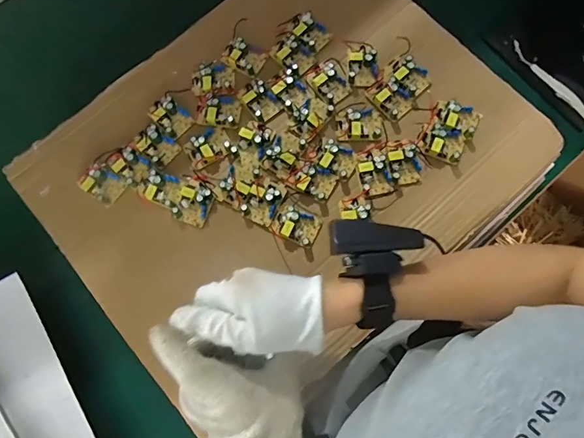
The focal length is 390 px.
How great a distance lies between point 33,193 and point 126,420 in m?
0.314

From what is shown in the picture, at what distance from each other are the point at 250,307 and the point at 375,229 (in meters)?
0.113

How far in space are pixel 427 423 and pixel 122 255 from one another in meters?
0.323

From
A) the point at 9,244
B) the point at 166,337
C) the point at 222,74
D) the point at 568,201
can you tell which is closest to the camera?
the point at 166,337

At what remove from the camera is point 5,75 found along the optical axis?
0.692 meters

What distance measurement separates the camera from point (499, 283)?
30.0 centimetres

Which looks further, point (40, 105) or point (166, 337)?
point (40, 105)

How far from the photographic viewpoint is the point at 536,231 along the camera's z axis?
1.216 meters

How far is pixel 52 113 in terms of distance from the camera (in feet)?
2.470

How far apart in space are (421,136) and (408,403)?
284 mm

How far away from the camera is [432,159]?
1.425 ft

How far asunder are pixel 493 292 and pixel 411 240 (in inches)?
3.05

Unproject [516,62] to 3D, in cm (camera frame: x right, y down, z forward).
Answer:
(33.3, -23.2, 57.0)

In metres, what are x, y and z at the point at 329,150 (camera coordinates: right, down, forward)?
(0.042, -0.076, 0.427)

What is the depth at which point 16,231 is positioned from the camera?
2.024 feet

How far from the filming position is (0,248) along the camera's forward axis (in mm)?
595

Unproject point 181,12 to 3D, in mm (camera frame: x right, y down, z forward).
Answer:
(-241, -453, 842)

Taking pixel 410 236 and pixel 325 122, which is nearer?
pixel 410 236

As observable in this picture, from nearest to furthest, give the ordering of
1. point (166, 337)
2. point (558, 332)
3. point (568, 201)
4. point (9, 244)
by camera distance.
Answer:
point (558, 332) < point (166, 337) < point (9, 244) < point (568, 201)

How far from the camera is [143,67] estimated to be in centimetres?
47.1

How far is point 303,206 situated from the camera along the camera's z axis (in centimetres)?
43.1

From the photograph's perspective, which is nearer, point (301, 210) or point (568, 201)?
point (301, 210)

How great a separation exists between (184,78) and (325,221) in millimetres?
248
